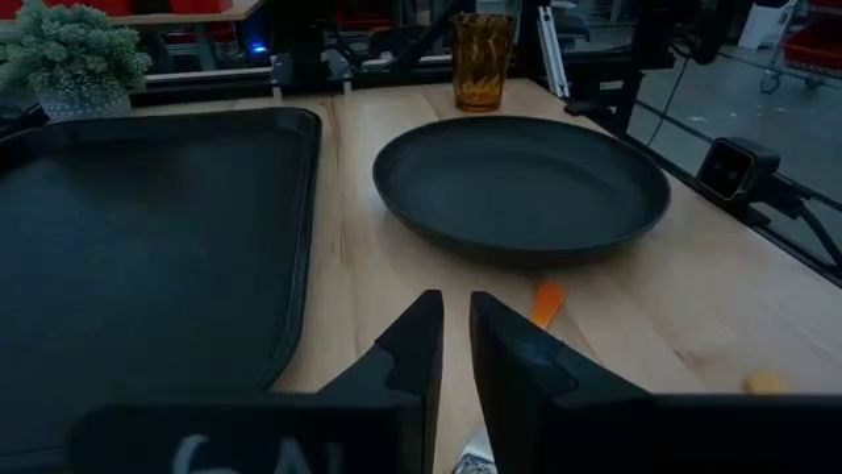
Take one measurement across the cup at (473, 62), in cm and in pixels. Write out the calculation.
Real size ≈ 7.7 cm
Opposite edges: (453, 62), (508, 62)
Size in the image = 508 - 453 = 55 px
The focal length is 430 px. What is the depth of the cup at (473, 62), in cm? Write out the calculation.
Depth = focal length * real size / size in the image = 430 * 7.7 / 55 = 60.2 cm
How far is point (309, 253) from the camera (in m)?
0.337
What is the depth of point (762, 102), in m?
3.479
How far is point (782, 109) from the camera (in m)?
3.309
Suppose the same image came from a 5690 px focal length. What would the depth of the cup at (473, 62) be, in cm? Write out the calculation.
Depth = focal length * real size / size in the image = 5690 * 7.7 / 55 = 796.6 cm
